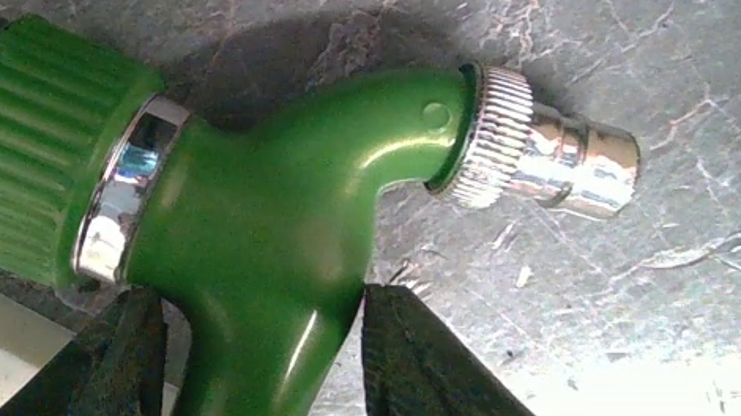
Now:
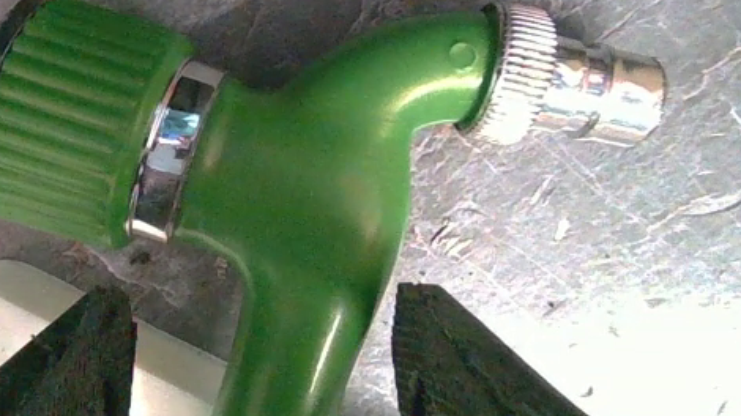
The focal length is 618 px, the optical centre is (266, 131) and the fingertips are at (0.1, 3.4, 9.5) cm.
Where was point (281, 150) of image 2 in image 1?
[242, 197]
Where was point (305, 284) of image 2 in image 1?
[261, 328]
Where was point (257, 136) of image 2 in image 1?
[218, 181]
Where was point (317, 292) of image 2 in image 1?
[274, 336]
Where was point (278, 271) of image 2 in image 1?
[233, 315]
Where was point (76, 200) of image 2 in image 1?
[20, 235]
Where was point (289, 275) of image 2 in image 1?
[245, 319]
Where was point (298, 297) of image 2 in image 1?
[254, 339]
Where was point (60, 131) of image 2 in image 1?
[10, 163]
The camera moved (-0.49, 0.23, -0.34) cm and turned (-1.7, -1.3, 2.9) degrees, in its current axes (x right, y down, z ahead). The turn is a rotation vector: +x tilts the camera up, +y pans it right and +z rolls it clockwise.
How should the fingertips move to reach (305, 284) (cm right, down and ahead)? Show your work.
In image 1: (261, 328)
Lens distortion: small
Corrected for the turn = (261, 328) rotated by (1.7, 1.3, -2.9) degrees = (284, 308)
Shift in y = 308 - 284 = 24 px
Pixels from centre = 308 - 131 = 177 px
Depth = (focal length * move down - pixels from centre * move ahead) / shift = (618 * 0.23 - 177 * (-0.34)) / 24 = (142.14 - (-60.18)) / 24 = 202.32 / 24 = 8.4 cm
Right of the camera = (x - centre x) * depth / focal length = (305 - 266) * 8.4 / 618 = 0.5 cm
Down from the camera = (y - centre y) * depth / focal length = (284 - 131) * 8.4 / 618 = 2.1 cm
Offset = (right, down, depth) - fingertips = (0.5, 2.1, 8.4) - (0.1, 3.4, 9.5) = (0.4, -1.3, -1.1) cm
Between the fingers? maybe
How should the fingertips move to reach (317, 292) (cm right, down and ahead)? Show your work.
In image 1: (274, 336)
Lens distortion: small
Corrected for the turn = (274, 336) rotated by (1.7, 1.3, -2.9) degrees = (298, 315)
Shift in y = 315 - 292 = 23 px
Pixels from centre = 315 - 131 = 184 px
Depth = (focal length * move down - pixels from centre * move ahead) / shift = (618 * 0.23 - 184 * (-0.34)) / 23 = (142.14 - (-62.56)) / 23 = 204.7 / 23 = 8.9 cm
Right of the camera = (x - centre x) * depth / focal length = (317 - 266) * 8.9 / 618 = 0.7 cm
Down from the camera = (y - centre y) * depth / focal length = (292 - 131) * 8.9 / 618 = 2.3 cm
Offset = (right, down, depth) - fingertips = (0.7, 2.3, 8.9) - (0.1, 3.4, 9.5) = (0.6, -1.1, -0.6) cm
Between the fingers? maybe
